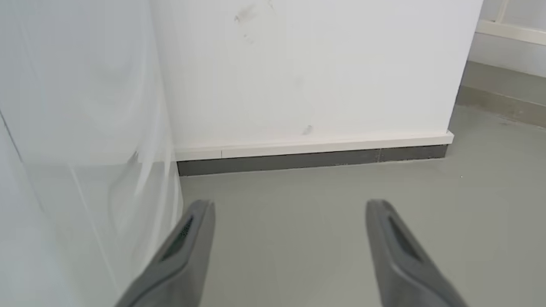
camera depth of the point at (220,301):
63.4 cm
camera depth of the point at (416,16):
82.9 cm
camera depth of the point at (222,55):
83.1 cm
